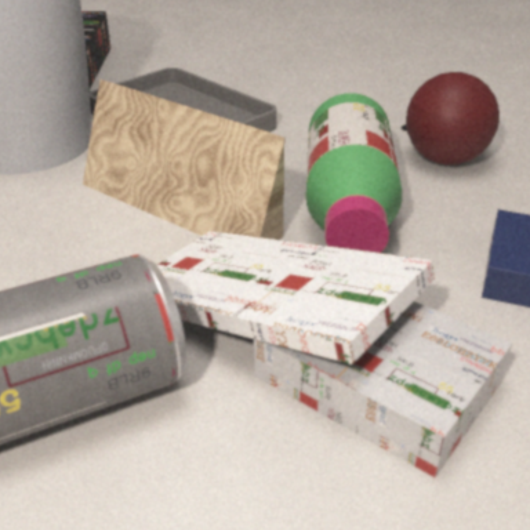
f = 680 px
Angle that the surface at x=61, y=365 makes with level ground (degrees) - 62°
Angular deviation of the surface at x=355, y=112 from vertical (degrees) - 88°
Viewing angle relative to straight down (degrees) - 54°
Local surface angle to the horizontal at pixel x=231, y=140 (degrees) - 66°
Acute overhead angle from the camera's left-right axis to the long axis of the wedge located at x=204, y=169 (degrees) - 37°
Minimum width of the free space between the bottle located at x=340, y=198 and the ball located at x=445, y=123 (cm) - 1.4 cm
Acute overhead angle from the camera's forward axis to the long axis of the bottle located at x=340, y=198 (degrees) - 4°
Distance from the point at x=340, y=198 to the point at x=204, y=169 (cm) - 7.8 cm
